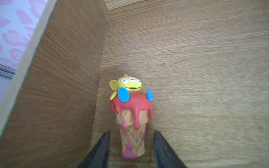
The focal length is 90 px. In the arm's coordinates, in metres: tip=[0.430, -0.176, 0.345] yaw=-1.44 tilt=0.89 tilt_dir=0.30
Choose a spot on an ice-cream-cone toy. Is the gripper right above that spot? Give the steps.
Ice-cream-cone toy: at (132, 116)
Going straight down, the gripper lands at: (131, 137)
Error right in the image ≈ 0.005 m
Error up in the image ≈ 0.015 m
Image right, in the arm's axes = (cos(yaw), sin(yaw)) = (cos(-1.44), sin(-1.44)) = (0.130, -0.991)
Image up, in the arm's axes = (-sin(yaw), cos(yaw)) = (0.991, 0.130)
Move = error right × image right + error up × image up = 0.005 × (0.130, -0.991) + 0.015 × (0.991, 0.130) = (0.016, -0.003) m
Goal = tip + move = (0.430, -0.176) + (0.016, -0.003) = (0.446, -0.179) m
Distance to move = √(0.016² + (-0.003)²) = 0.016 m
Lined up (within 0.02 m)? 0.016 < 0.02, so yes
